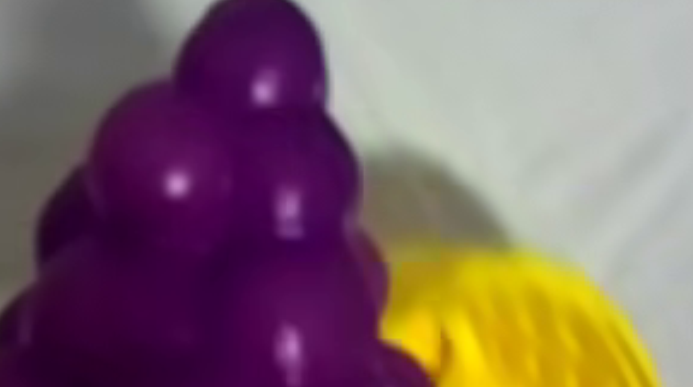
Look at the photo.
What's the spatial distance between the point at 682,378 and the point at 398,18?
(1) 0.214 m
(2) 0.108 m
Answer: (1)
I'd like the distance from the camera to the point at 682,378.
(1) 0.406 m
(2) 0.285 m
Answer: (1)
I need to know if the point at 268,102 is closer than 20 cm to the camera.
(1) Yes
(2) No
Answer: (1)
